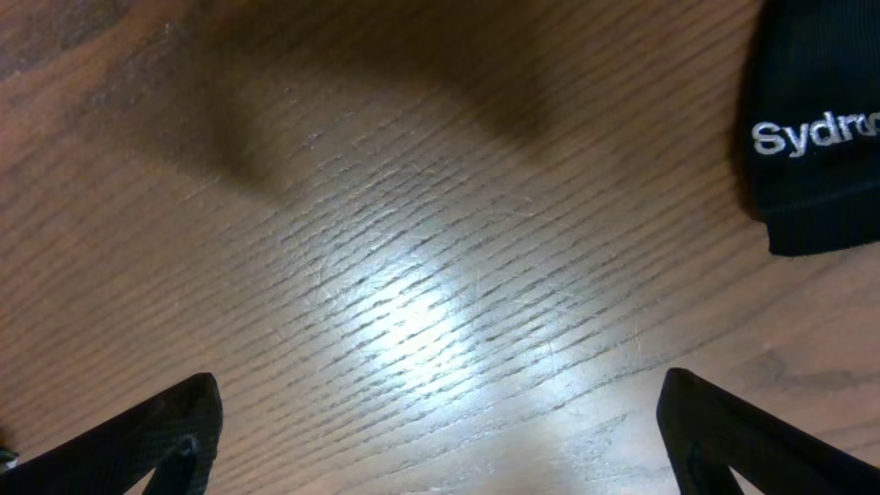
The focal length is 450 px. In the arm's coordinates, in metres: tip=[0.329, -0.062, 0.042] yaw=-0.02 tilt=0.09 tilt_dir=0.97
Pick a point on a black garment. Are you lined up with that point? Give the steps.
Black garment: at (811, 102)
Where the gripper would land: (428, 296)
Offset right in the image ~ 0.102 m
Offset up in the image ~ 0.060 m
Image right, in the arm's axes = (cos(yaw), sin(yaw)) = (cos(-0.02), sin(-0.02)) = (1.000, -0.020)
Image up, in the arm's axes = (-sin(yaw), cos(yaw)) = (0.020, 1.000)
Move = offset right * image right + offset up * image up = 0.102 * (1.000, -0.020) + 0.060 * (0.020, 1.000) = (0.103, 0.058) m
Goal = tip + move = (0.329, -0.062) + (0.103, 0.058) = (0.432, -0.004) m
Length of the move = sqrt(0.103**2 + 0.058**2) = 0.118 m
Lined up (within 0.02 m)? 0.118 >= 0.02, so no
